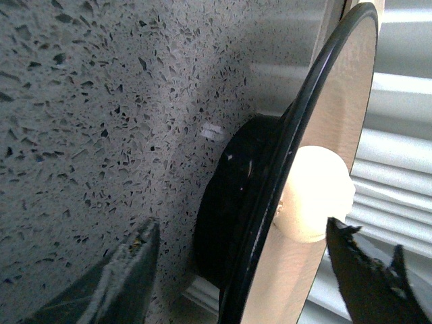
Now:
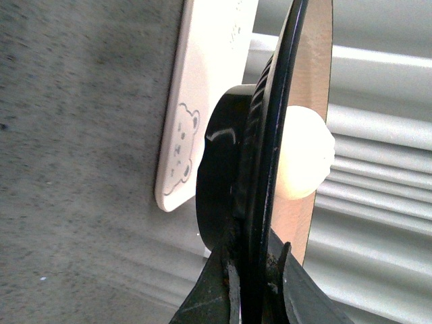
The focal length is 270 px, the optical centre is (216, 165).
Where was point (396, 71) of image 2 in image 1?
out of view
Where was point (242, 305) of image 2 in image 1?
on the gripper
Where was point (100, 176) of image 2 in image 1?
hidden
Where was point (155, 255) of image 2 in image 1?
hidden
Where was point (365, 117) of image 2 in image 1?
out of view
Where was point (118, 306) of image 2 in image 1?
out of view
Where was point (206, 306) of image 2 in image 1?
on the gripper
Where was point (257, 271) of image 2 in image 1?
on the gripper
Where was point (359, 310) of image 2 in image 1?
out of view
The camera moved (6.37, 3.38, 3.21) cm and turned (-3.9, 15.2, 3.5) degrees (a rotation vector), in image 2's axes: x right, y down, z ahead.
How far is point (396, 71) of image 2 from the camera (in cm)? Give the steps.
Same point in image 1: out of view, so can't triangulate
Depth ≈ 49.8 cm
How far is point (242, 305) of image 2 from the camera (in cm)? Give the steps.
Same point in image 1: it moves with the camera, so can't triangulate
Depth ≈ 7.4 cm
